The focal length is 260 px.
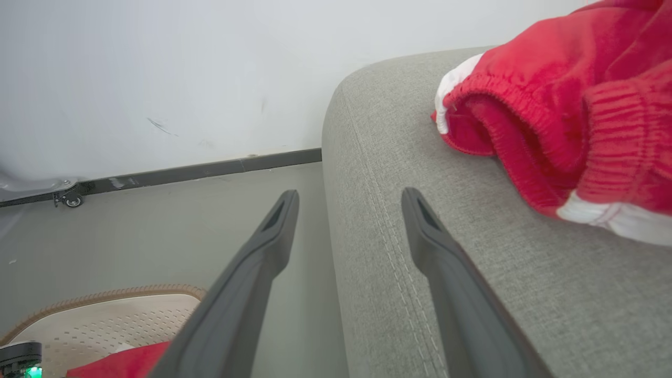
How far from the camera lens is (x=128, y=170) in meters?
0.73

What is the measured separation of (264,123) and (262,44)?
0.625 ft

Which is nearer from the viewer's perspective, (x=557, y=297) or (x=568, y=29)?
(x=557, y=297)

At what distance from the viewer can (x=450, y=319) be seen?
0.06m

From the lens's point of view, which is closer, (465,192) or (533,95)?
(533,95)

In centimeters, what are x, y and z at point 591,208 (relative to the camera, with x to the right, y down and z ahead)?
(10.1, 0.8, 9.7)

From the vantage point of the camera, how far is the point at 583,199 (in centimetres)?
9.6

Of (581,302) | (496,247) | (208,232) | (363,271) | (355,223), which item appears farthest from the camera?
(208,232)

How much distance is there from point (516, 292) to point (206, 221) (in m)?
0.67

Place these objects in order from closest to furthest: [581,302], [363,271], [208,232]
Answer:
[581,302] → [363,271] → [208,232]

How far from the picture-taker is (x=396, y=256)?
0.16 m

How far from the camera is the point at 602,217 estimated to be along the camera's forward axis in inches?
3.98

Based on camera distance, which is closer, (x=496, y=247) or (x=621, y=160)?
(x=621, y=160)

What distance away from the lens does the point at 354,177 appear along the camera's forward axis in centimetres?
23.5

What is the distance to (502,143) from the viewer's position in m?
0.15

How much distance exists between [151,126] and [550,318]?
0.80 meters

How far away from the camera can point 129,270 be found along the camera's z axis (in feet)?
1.84

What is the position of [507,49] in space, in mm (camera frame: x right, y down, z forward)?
(105, -84, 153)

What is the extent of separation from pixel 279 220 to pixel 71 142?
0.87 metres

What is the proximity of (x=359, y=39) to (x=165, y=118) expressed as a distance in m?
0.51

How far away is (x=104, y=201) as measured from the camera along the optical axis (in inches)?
28.69

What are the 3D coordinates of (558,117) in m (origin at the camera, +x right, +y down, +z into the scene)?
(0.116, -0.037, 0.131)

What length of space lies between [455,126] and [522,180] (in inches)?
1.93
